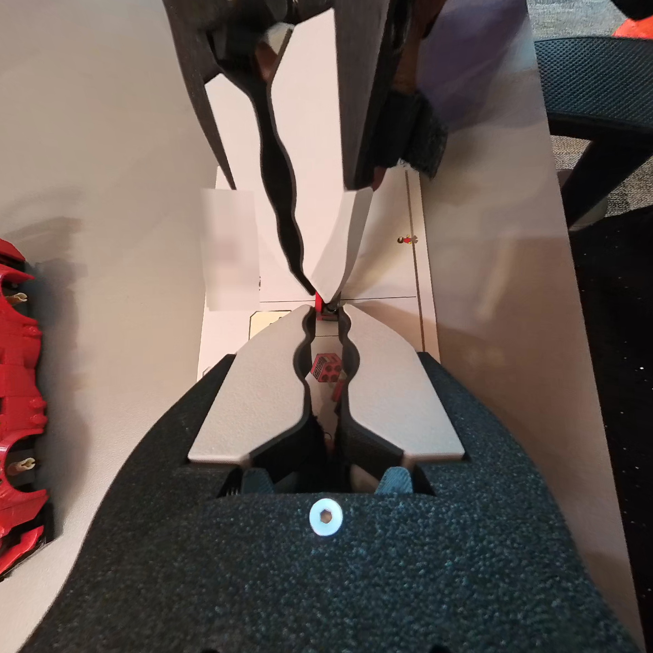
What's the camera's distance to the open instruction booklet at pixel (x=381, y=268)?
Approximately 15.4 centimeters.
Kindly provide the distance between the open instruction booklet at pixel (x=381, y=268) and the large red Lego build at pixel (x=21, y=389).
I get 19.4 centimeters.
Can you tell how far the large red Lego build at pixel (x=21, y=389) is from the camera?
The camera is 13.5 centimeters from the large red Lego build at pixel (x=21, y=389).
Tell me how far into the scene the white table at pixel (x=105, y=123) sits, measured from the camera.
I'd estimate 19.3 centimeters.
